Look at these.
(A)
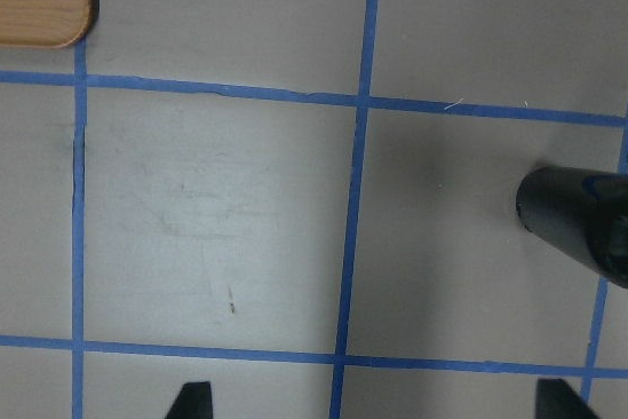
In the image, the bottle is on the right.
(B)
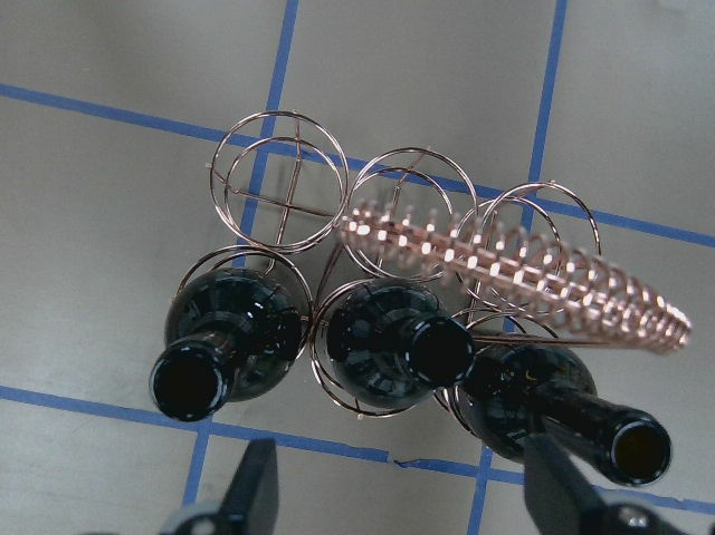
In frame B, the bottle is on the left.
